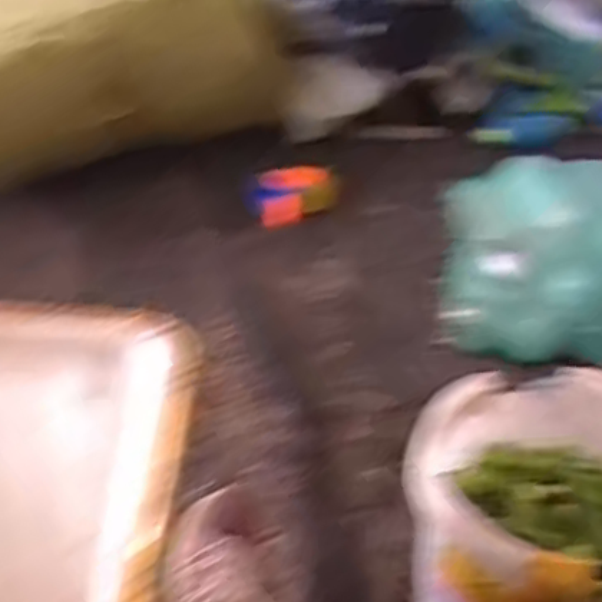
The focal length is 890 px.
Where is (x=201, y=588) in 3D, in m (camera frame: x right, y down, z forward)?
(-0.089, 0.257, 0.793)

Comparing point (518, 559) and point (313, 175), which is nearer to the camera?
point (518, 559)

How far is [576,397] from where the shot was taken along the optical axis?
0.83 metres

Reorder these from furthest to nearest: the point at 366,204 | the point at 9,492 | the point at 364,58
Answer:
the point at 364,58, the point at 366,204, the point at 9,492

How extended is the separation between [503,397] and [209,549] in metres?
0.32

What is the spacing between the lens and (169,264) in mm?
1511

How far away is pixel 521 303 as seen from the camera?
4.339ft

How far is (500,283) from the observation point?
132.5 centimetres

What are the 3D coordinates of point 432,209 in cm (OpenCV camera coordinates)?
(22.9, -15.9, 156.2)

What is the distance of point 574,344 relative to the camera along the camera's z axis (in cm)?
131.3

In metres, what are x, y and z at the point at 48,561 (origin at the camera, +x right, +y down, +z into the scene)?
(-0.213, 0.220, 0.756)

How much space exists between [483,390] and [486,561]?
0.21 m

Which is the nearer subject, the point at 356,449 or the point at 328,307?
the point at 356,449

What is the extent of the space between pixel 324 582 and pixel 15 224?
48.80 inches

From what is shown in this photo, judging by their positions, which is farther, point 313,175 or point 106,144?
point 106,144

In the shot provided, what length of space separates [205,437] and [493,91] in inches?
49.63

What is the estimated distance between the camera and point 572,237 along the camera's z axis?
121.5 cm

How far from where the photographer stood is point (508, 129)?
2.13 meters

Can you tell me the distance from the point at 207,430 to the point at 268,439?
0.333 ft

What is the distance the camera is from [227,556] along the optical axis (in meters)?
0.82

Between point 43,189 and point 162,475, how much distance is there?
143.8 cm

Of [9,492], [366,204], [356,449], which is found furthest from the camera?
[366,204]

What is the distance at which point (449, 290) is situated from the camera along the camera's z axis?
4.654ft
